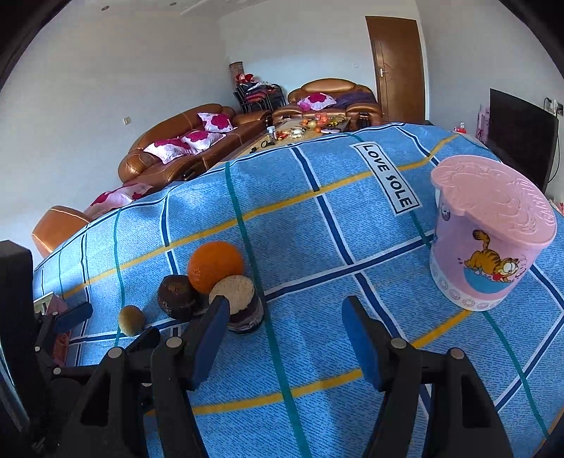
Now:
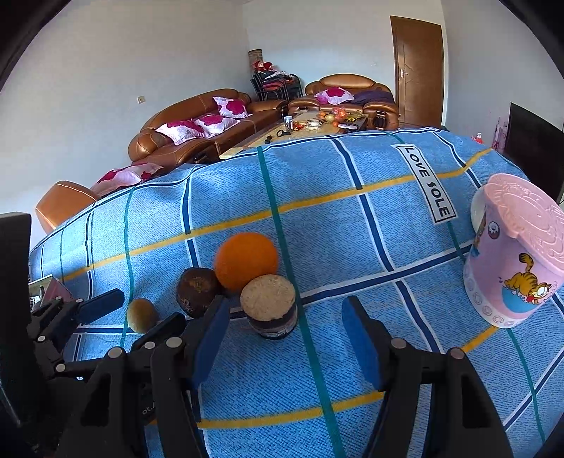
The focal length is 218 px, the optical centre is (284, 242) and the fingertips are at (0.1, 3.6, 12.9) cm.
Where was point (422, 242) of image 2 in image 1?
[383, 234]
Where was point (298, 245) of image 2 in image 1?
[262, 248]
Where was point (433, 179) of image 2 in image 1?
[392, 172]
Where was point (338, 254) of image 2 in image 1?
[299, 253]
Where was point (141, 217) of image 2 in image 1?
[128, 234]
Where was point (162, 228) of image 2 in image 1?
[146, 243]
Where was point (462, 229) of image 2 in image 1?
[427, 217]
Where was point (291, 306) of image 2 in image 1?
[253, 302]
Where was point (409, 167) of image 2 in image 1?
[366, 164]
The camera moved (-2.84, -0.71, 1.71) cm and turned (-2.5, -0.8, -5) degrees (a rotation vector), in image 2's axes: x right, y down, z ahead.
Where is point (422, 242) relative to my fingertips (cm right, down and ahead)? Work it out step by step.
Same point in image 1: (383, 234)
Lens distortion: too large to triangulate
Depth by eye ≈ 16.2 cm
Right of the camera ≈ 12.0 cm
Down from the camera ≈ 0.0 cm
From the fingertips = (right, down, depth) − fingertips = (12.0, 0.0, 16.2) − (0.1, 3.6, 12.9) = (11.9, -3.6, 3.3) cm
Is that point where the fingertips would close? no
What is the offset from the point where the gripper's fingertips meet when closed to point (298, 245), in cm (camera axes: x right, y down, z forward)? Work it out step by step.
Same point in image 1: (262, 248)
Lens distortion: small
Without the rotation = (262, 248) rotated by (2.5, 0.8, 5) degrees = (265, 237)
Shift in x = 265 − 298 = -33 px
Pixels from centre = 265 − 284 = -19 px
Depth = (focal length × move right − pixels from centre × move ahead) ÷ shift = (218 × (-2.84) − (-19) × 1.71) ÷ (-33) = (-619.12 − (-32.49)) ÷ (-33) = -586.63 ÷ (-33) = 17.8 cm
Right of the camera = (x − centre x) × depth ÷ focal length = (298 − 284) × 17.8 ÷ 218 = 1.1 cm
Down from the camera = (y − centre y) × depth ÷ focal length = (245 − 242) × 17.8 ÷ 218 = 0.2 cm
From the fingertips = (right, down, depth) − fingertips = (1.1, 0.2, 17.8) − (0.1, 3.6, 12.9) = (1.0, -3.4, 4.9) cm
Is that point where the fingertips would close? no
